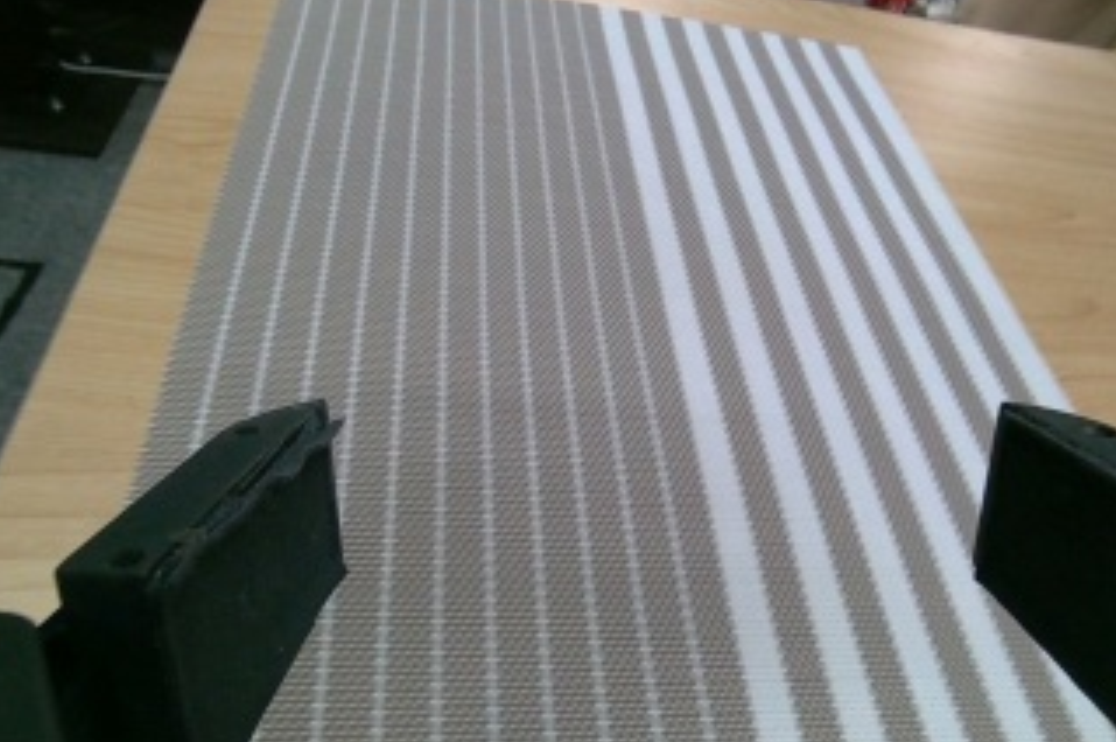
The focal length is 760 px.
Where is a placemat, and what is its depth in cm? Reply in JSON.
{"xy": [592, 246], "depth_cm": 27.5}
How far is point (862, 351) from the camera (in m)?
0.270
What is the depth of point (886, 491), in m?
0.235
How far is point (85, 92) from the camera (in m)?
1.207
